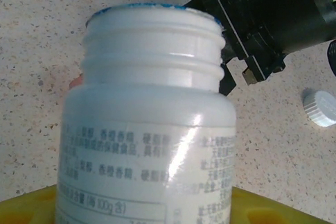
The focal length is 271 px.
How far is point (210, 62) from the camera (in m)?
0.063
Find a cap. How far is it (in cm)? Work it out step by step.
Position in the image: (323, 107)
Edges: (314, 91), (331, 125)
Size in pixels = √((331 − 314)² + (125 − 91)²) = 38 px
Physical size ≈ 4.2 cm
Depth = focal length × physical size / size in pixels = 271 × 4.2 / 38 = 30.0 cm
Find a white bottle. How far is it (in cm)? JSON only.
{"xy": [149, 140], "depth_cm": 5.4}
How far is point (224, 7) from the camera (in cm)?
15.6
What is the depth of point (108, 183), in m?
0.055
